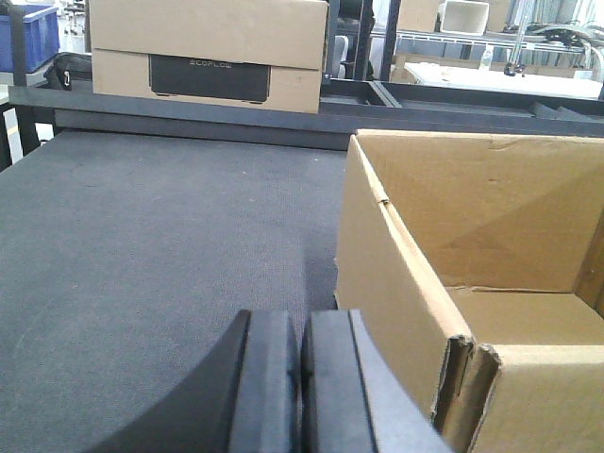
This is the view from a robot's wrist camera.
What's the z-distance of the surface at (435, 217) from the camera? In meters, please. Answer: 0.528 meters, roughly.
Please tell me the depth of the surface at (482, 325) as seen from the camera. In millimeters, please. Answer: The camera is 523 millimeters from the surface at (482, 325).
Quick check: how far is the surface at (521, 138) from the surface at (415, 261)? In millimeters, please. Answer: Best guess: 305 millimeters.
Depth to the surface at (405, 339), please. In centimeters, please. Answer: Roughly 26.5 centimeters.
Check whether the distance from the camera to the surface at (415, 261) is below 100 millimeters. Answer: no
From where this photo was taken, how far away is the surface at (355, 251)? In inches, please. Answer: The surface at (355, 251) sits about 16.4 inches away.
